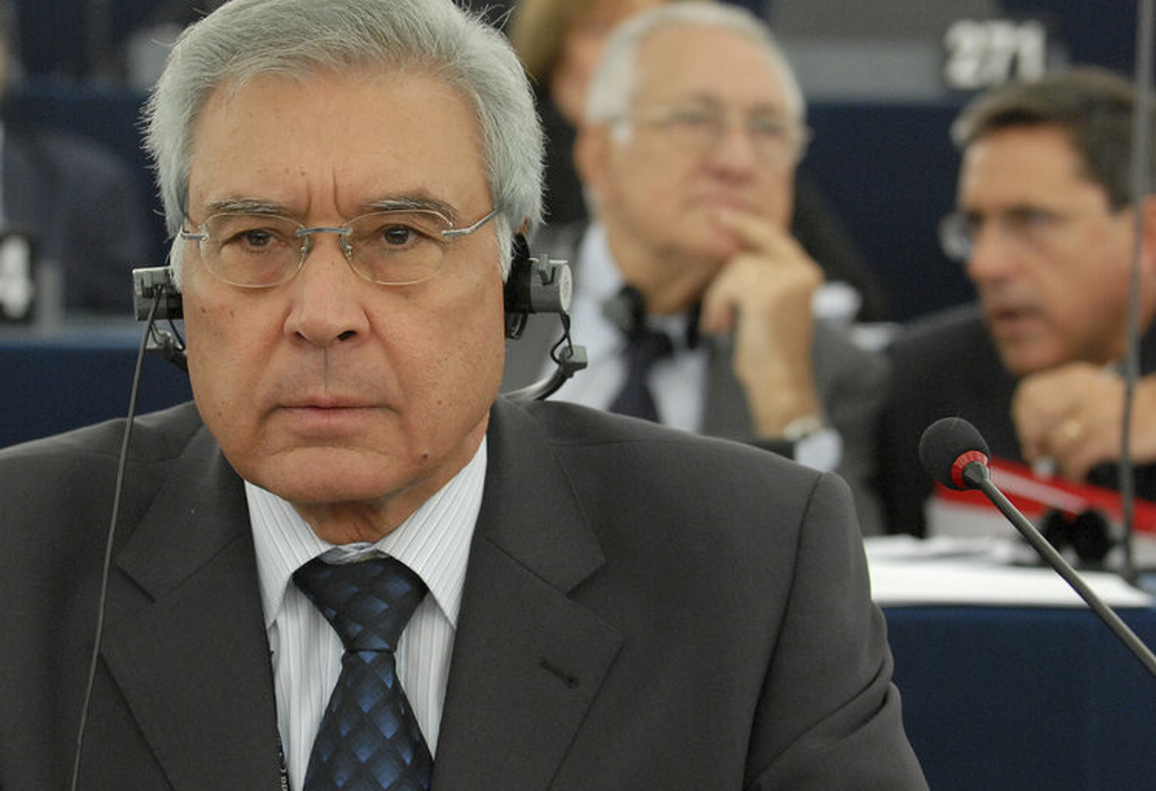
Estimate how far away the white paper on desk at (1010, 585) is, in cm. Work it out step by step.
Opposite edges: (870, 592), (1150, 594)
Actual size ~ 33.1 cm
Apparent size = sqrt((1150 - 870)**2 + (594 - 592)**2) = 280 px
Focal length ~ 3240 px
Distance = focal length * actual size / apparent size = 3240 * 33.1 / 280 = 383.0 cm
